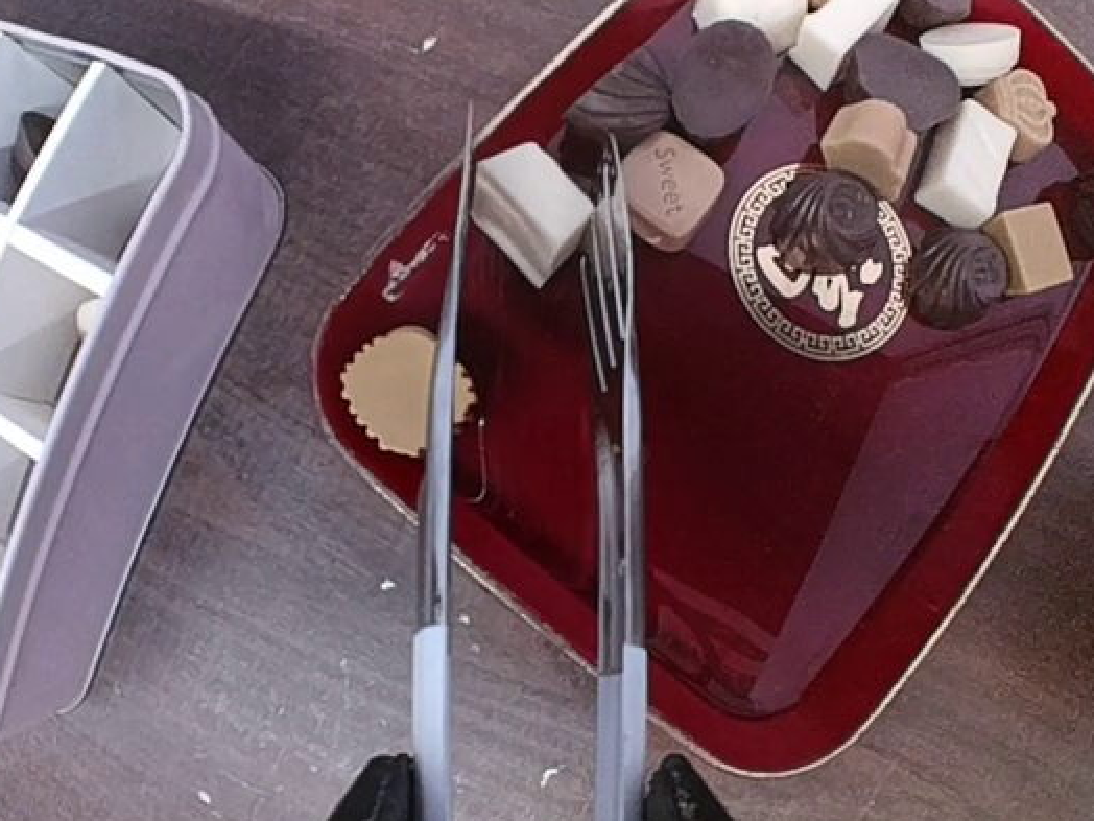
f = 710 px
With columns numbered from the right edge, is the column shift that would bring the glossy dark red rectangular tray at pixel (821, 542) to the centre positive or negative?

positive

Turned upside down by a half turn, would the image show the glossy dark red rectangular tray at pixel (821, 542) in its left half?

yes

